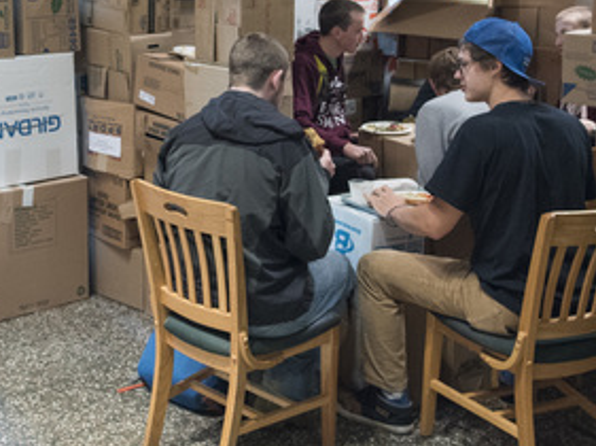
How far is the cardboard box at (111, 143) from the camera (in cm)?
383.8
